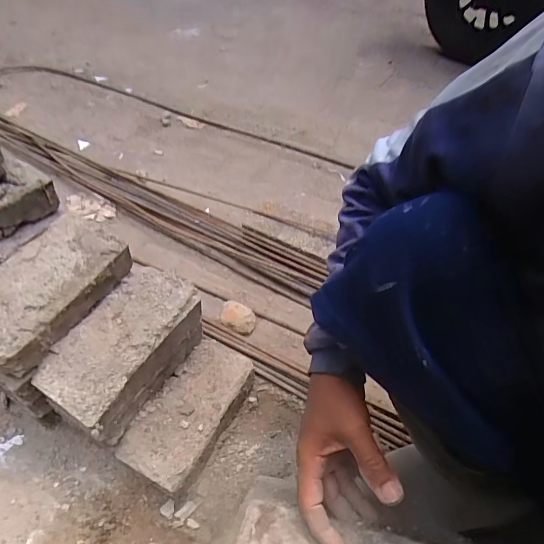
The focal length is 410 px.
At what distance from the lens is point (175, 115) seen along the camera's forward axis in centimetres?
127.4

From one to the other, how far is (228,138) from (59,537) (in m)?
1.02

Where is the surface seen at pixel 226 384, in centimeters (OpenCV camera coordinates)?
(-6.8, 16.7, 61.0)

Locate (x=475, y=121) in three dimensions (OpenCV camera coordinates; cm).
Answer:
(12.4, -9.2, 25.0)

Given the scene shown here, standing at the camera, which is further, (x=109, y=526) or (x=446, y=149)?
(x=109, y=526)

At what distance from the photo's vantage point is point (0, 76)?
140.3cm

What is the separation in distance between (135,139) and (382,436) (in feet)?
3.37

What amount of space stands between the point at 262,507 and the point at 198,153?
3.116 ft

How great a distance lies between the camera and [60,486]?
57.9 cm

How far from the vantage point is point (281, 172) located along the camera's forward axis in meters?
1.09

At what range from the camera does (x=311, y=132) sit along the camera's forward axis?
1214 mm

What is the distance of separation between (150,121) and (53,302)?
91.0cm

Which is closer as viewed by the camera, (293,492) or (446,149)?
(446,149)

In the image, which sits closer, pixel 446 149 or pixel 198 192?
pixel 446 149

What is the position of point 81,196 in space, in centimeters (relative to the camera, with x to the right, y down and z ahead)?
(-48.1, -19.1, 103.5)

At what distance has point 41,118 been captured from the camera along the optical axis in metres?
1.29

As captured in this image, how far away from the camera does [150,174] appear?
104.9cm

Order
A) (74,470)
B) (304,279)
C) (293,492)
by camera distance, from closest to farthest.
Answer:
(293,492), (74,470), (304,279)

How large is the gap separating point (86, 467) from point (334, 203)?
735mm

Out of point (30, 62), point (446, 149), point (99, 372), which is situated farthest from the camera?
point (30, 62)

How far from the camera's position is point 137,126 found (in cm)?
120.9

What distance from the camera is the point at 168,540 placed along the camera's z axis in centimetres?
53.3

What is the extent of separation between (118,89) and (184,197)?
69.9 centimetres
